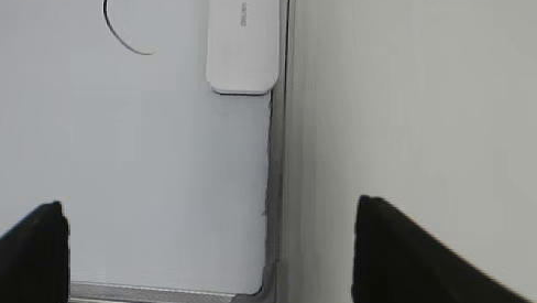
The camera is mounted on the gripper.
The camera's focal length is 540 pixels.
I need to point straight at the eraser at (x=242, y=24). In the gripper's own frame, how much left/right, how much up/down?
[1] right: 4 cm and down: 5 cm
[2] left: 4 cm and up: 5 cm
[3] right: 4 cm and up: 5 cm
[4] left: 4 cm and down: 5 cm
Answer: [1]
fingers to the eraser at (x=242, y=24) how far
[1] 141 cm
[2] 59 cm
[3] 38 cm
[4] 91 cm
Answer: [3]
